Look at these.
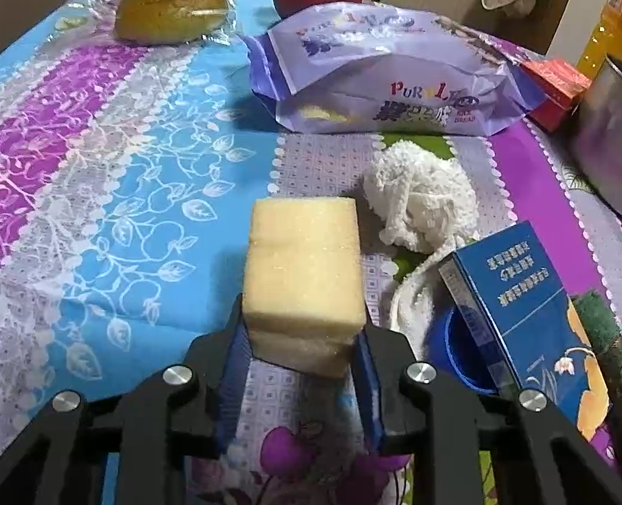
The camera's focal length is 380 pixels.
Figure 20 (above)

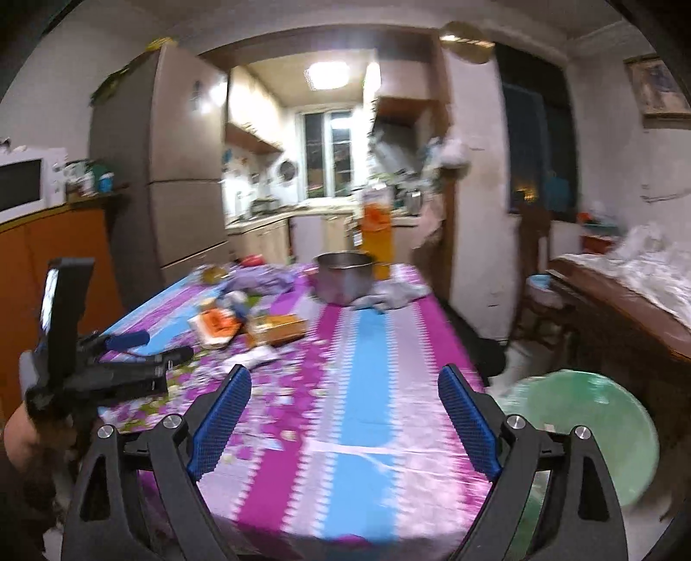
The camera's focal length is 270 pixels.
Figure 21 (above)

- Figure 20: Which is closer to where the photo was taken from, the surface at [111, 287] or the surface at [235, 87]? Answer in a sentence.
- Between the surface at [111, 287] and the surface at [235, 87], the one more in the foreground is the surface at [111, 287].
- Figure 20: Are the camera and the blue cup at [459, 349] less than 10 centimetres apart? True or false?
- False.
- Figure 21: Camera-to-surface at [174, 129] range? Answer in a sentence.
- The distance from the camera to the surface at [174, 129] comes out to 80.5 centimetres.
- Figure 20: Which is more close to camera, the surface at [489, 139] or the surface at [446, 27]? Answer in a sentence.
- The nearer to the camera, of the surface at [489, 139] and the surface at [446, 27], is the surface at [446, 27].
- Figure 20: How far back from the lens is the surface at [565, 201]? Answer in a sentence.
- Looking through the camera, the surface at [565, 201] is about 21.4 centimetres away.
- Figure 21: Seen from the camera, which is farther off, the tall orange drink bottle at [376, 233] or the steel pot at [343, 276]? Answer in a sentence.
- Of the pair the tall orange drink bottle at [376, 233] and the steel pot at [343, 276], the one farther out is the tall orange drink bottle.
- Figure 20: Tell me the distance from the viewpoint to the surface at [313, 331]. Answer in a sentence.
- In camera coordinates, the surface at [313, 331] has a depth of 9.9 centimetres.
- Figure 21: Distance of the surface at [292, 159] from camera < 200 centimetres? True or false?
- False.
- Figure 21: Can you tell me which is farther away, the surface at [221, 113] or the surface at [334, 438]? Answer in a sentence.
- Between the surface at [334, 438] and the surface at [221, 113], the one that lies farther from the camera is the surface at [221, 113].
